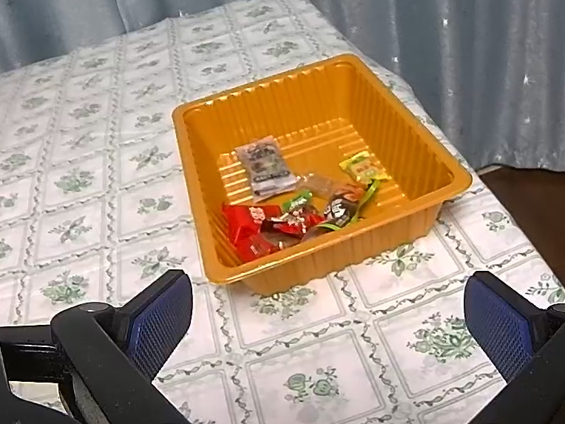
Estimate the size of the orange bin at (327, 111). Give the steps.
Physical size: about 21.4 cm
Edge pixels: (192, 210), (430, 133)
Apparent size = sqrt((430 - 192)^2 + (210 - 133)^2) = 250 px
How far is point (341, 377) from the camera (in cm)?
37.2
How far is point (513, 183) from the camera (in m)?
1.608
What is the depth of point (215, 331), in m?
0.421
